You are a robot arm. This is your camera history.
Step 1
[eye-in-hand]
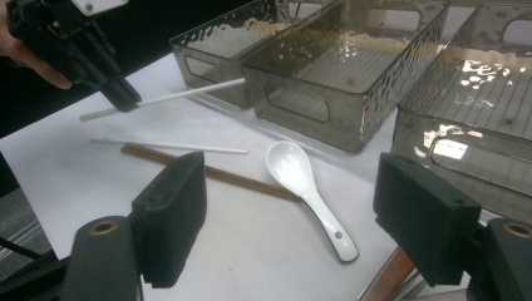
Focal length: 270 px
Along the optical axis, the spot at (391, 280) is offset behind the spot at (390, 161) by 0.080 metres.
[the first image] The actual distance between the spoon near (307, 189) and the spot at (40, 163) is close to 0.367 metres.
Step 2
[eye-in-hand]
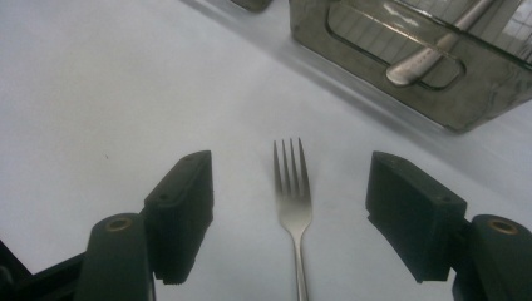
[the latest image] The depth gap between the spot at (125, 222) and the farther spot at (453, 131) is 0.119 metres.
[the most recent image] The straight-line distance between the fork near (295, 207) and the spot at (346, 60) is 0.111 metres.
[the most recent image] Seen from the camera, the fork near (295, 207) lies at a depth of 0.188 metres.
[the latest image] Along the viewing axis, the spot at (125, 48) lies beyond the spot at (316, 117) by 0.036 metres.
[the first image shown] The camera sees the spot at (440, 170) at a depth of 0.226 metres.
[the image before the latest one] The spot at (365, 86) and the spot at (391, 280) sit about 0.274 metres from each other.
